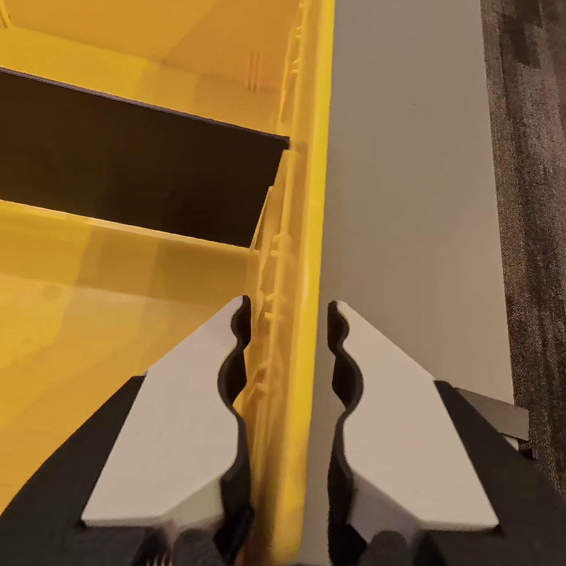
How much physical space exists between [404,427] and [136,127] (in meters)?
0.144

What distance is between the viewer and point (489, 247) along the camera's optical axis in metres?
0.257

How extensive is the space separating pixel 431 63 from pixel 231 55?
0.181 meters

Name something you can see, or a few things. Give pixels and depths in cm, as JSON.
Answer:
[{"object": "yellow bin", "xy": [36, 304], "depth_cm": 17.8}]

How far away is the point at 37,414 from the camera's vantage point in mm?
154

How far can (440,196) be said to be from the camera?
272mm

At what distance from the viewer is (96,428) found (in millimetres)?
76

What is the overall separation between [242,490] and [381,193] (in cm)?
22.9

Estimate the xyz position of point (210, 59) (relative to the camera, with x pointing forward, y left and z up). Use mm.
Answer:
(262, 45, 135)

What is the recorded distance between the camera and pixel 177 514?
59mm

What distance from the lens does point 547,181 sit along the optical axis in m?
1.434

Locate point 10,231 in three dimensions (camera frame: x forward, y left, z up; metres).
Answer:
(0.193, 0.133, 0.022)

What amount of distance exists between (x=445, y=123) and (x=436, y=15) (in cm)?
13.6

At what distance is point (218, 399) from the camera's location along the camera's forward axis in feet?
0.276

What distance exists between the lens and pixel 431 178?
10.98 inches
